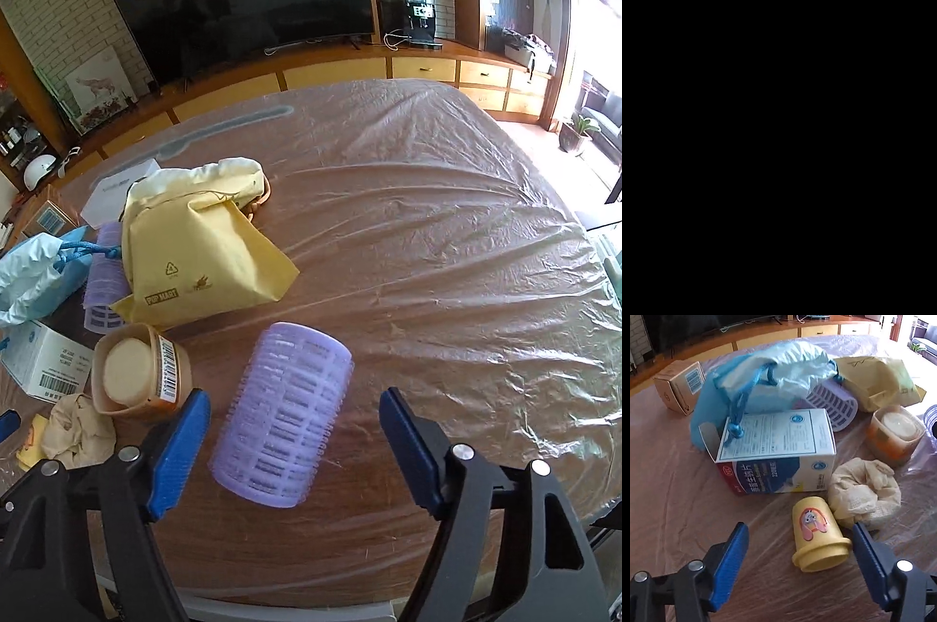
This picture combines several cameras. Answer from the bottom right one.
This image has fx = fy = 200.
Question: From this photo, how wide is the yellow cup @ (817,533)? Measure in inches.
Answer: 1.1

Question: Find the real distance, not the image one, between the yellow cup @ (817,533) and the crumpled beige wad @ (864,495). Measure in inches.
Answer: 1.6

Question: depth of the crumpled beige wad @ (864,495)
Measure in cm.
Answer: 12.2

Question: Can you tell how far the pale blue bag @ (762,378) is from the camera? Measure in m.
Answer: 0.098

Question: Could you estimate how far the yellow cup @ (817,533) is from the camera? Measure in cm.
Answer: 10.4

